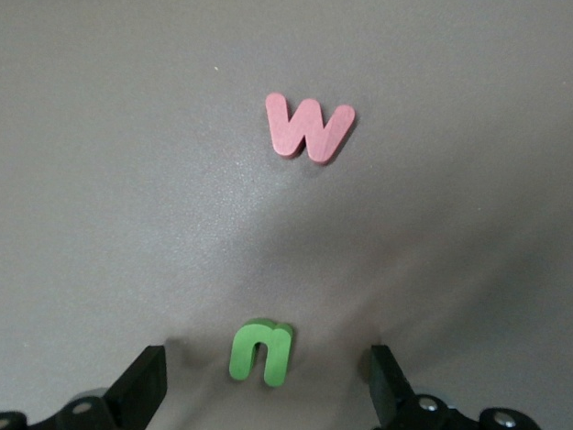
(1) Check: the spot at pixel <187, 197> nearer than 8 in to camera?
Solution: yes
(2) Find the distance between the spot at pixel <392, 10> and the camera. Answer in inches.
Solution: 5.7 in
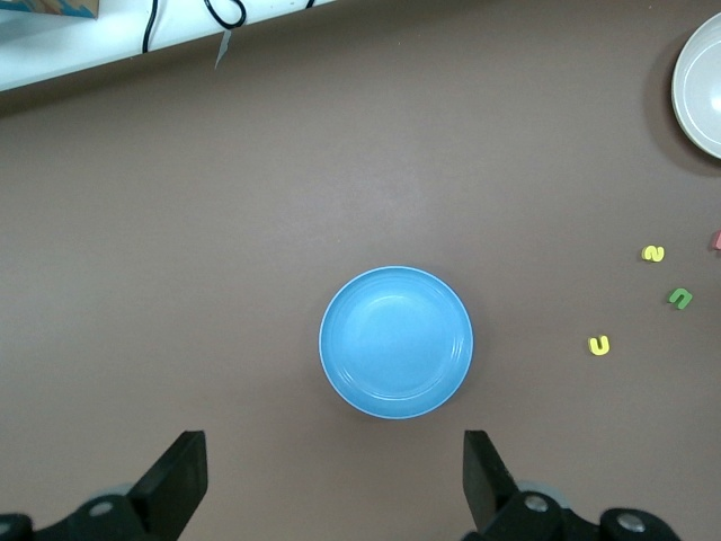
(3) Check: the spot at pixel <34, 260> nearer than 38 in to camera?
Solution: yes
(4) Find the distance between the spot at pixel <159, 293> and the camera. Answer in inches.
Solution: 23.2 in
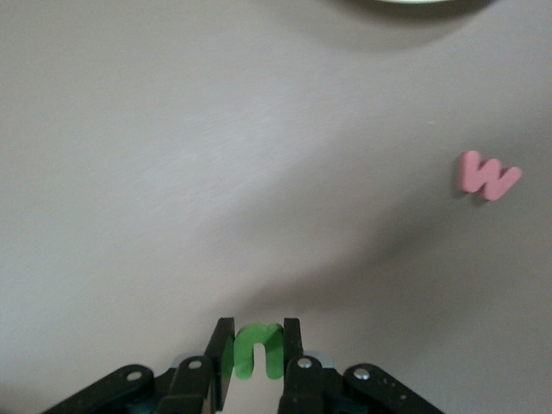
(5) Check: the spot at pixel <381, 351> nearer than 5 in to camera?
Solution: no
(6) Find the distance between the spot at pixel <301, 384> and the camera. Answer in inches.
Solution: 4.1 in
